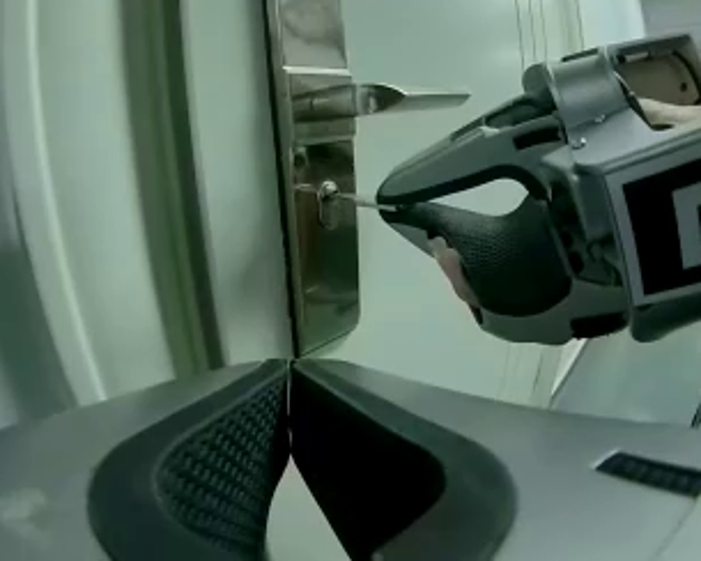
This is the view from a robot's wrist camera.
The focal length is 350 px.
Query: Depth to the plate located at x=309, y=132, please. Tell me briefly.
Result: Maybe 0.227 m.
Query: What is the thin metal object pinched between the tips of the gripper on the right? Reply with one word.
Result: Key
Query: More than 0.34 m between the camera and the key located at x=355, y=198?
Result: No.
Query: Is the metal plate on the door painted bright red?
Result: No, the metal plate is shiny and silvery, not red.
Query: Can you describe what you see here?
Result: Next to a pale door with a shiny metal lock plate, a grey and black gripper on the right holds a key in the keyhole, while your own dark fingertips are closed together in the foreground.
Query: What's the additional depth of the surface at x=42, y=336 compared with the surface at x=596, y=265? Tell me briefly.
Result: About 0.053 m.
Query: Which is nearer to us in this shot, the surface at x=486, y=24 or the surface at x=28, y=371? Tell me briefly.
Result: The surface at x=28, y=371, it seems.
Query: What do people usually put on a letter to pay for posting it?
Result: A postage stamp
